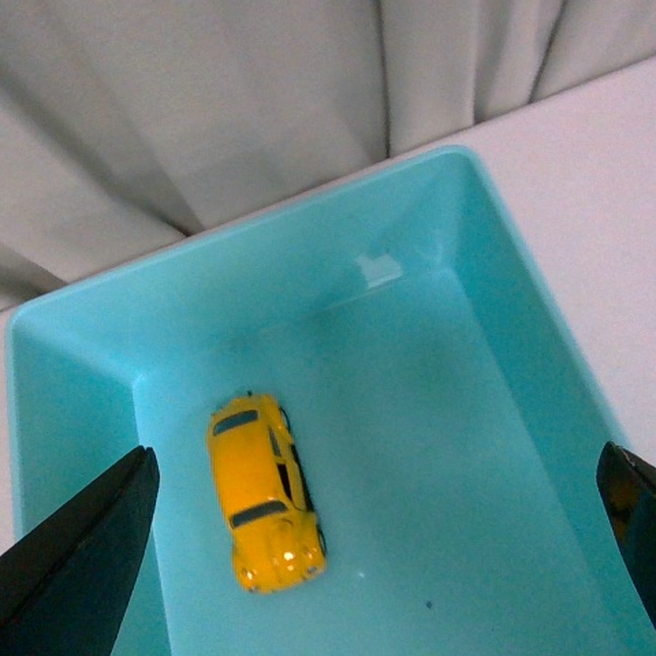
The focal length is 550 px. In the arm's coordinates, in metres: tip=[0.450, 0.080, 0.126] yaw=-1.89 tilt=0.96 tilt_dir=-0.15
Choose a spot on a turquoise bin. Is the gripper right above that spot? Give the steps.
Turquoise bin: at (381, 301)
Spot straight below the gripper: (418, 534)
Gap right in the picture ≈ -0.015 m
Gap up in the picture ≈ 0.137 m
Picture right, in the arm's axes = (cos(yaw), sin(yaw)) = (cos(-1.89), sin(-1.89)) = (-0.314, -0.949)
Picture up, in the arm's axes = (-sin(yaw), cos(yaw)) = (0.949, -0.314)
Move = gap right · picture right + gap up · picture up = -0.015 · (-0.314, -0.949) + 0.137 · (0.949, -0.314) = (0.135, -0.029) m
Target = tip + move = (0.450, 0.080) + (0.135, -0.029) = (0.585, 0.051) m
Length of the move = √(0.135² + (-0.029)²) = 0.138 m
Lined up (within 0.02 m)? 0.138 ≥ 0.02, so no
